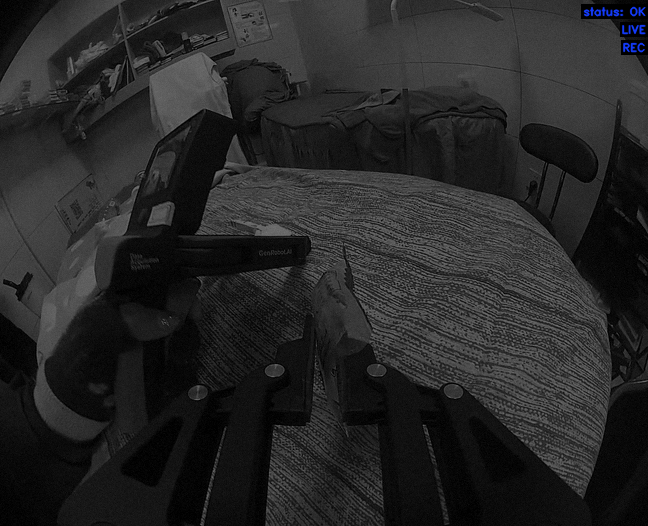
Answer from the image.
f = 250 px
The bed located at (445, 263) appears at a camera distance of seven inches.
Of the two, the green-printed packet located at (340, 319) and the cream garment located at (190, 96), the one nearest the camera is the green-printed packet.
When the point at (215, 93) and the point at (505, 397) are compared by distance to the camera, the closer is the point at (505, 397).
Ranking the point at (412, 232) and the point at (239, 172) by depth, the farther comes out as the point at (239, 172).
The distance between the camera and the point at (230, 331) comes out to eight inches.
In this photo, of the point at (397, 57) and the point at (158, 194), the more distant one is the point at (397, 57).
